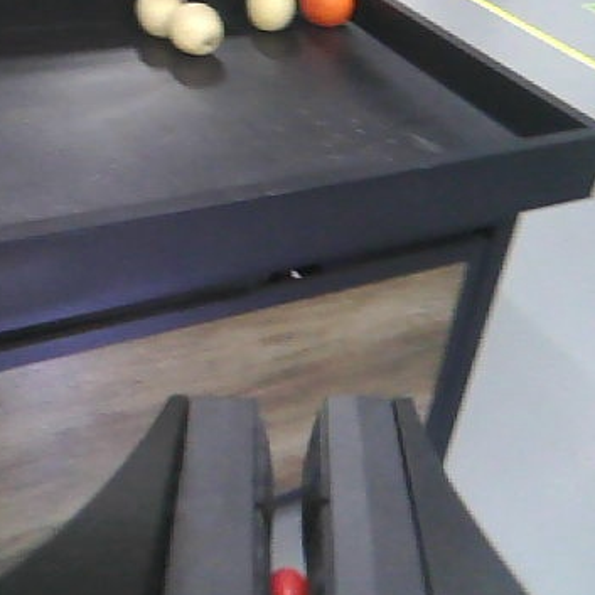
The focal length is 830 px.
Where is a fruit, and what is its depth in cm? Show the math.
Pixel: (198, 31)
Edge pixels: (171, 28), (223, 28)
Apparent size = 223 - 171 = 52 px
Real size ≈ 8.0 cm
Depth = focal length · real size / apparent size = 830 · 8.0 / 52 = 127.7 cm
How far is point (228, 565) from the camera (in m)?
0.087
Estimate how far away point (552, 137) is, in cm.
101.3
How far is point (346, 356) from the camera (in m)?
1.166
